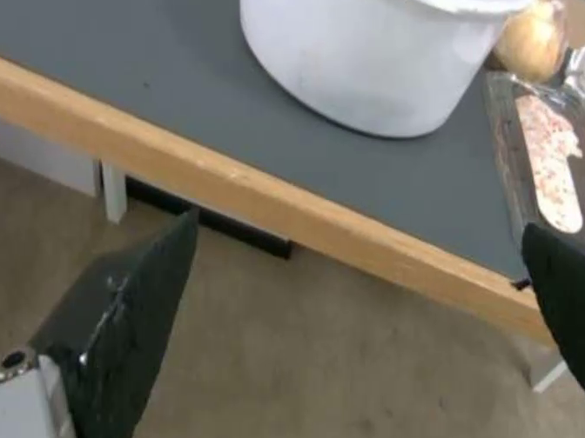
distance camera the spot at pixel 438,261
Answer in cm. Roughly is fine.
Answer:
25 cm
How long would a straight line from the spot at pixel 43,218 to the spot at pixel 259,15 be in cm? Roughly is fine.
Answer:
105 cm
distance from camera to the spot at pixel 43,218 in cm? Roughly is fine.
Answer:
113 cm
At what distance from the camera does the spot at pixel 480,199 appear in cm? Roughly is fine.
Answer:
29 cm
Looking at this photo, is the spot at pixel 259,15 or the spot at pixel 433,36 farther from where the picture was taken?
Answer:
The spot at pixel 259,15
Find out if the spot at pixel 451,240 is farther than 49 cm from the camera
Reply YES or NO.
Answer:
NO
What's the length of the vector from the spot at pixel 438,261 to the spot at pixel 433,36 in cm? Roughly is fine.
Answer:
10 cm
